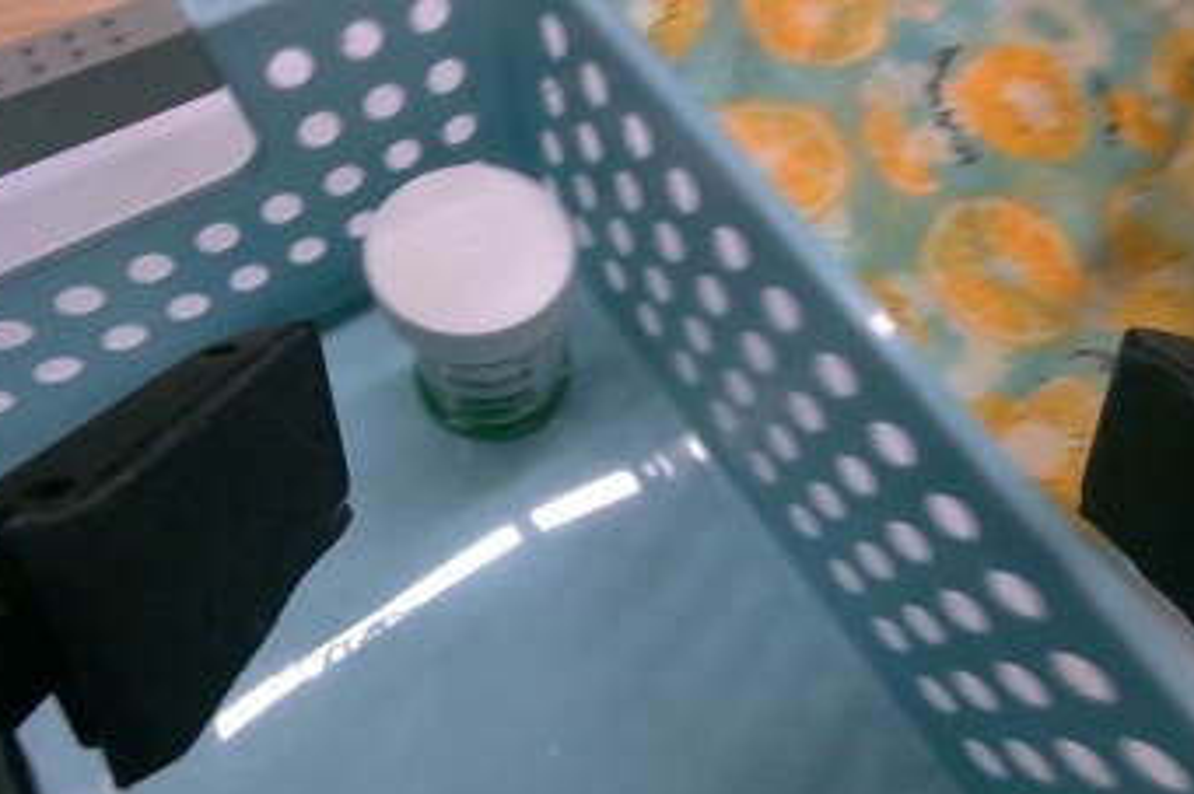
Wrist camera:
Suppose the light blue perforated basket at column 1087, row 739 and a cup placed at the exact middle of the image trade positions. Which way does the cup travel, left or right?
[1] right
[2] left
[1]
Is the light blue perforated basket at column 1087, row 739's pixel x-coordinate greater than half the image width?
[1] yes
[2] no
[1]
